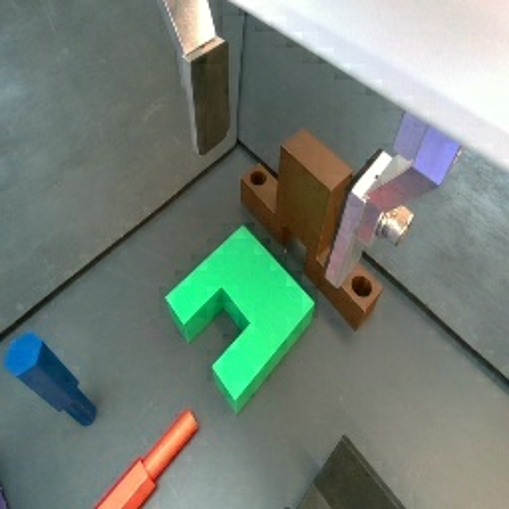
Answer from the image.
> Camera-to-red stick range? Round it.
Around 24 centimeters.
